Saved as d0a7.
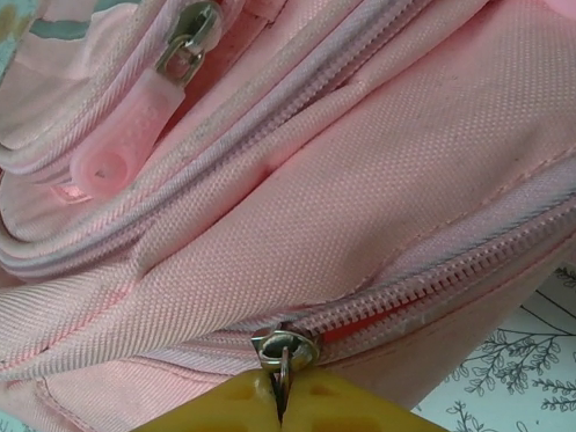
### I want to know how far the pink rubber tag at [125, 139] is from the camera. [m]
0.092

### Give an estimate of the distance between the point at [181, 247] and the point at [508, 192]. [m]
0.061

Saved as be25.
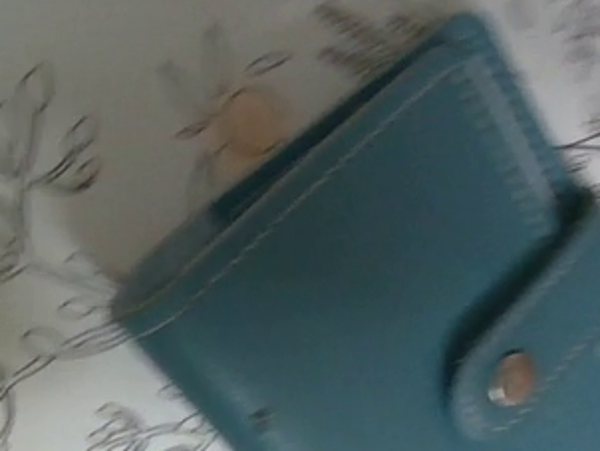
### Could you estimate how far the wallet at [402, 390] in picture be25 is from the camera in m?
0.125

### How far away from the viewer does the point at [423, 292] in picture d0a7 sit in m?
0.086

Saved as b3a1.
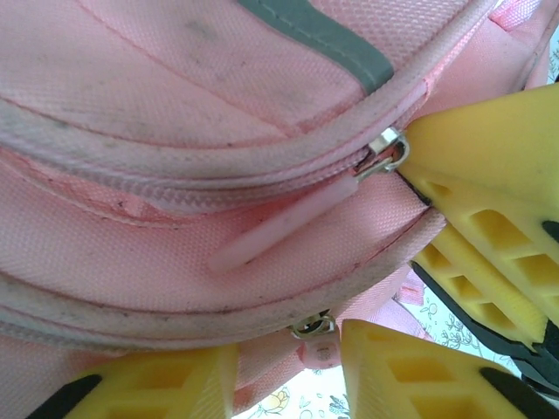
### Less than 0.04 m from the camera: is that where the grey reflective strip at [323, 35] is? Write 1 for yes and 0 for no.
0

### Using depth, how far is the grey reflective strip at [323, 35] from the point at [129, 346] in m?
0.074

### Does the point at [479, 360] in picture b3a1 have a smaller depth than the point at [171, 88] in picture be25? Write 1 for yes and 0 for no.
1

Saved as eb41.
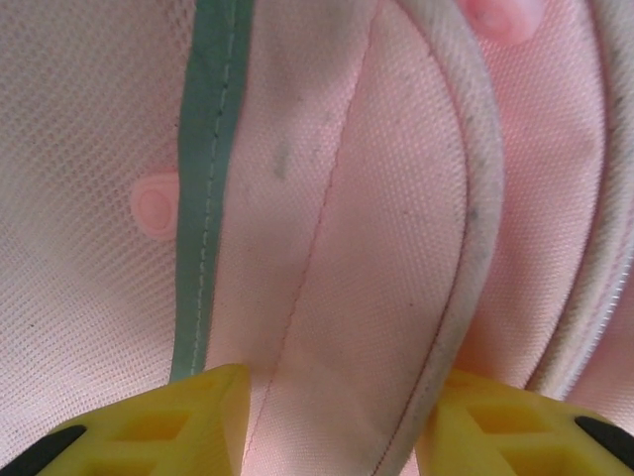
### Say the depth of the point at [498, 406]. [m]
0.070

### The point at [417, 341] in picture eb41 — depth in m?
0.068

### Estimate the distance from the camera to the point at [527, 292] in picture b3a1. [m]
0.074

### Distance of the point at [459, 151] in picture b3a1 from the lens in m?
0.072

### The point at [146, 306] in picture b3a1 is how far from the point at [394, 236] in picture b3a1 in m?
0.055

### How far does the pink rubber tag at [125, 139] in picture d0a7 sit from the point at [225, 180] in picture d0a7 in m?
0.025

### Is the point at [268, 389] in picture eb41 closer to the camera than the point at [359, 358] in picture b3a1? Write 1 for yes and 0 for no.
0

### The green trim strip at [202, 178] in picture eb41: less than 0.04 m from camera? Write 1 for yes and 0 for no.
0

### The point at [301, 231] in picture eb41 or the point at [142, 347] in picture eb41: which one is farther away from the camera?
point at [142, 347] in picture eb41

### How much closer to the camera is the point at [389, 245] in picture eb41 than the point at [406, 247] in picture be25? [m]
0.057

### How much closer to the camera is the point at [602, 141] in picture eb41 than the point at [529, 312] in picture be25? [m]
0.070

